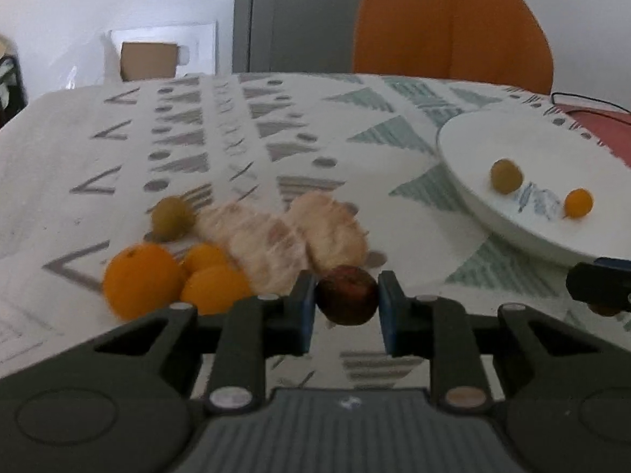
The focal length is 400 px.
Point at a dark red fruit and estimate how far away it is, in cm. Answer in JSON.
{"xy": [346, 296], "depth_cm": 13.0}
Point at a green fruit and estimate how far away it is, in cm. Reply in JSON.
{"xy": [172, 218], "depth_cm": 22.1}
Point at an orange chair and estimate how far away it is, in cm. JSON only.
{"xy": [453, 28], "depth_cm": 77.8}
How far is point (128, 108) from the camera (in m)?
0.359
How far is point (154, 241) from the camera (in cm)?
22.0
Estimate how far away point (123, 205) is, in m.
0.239
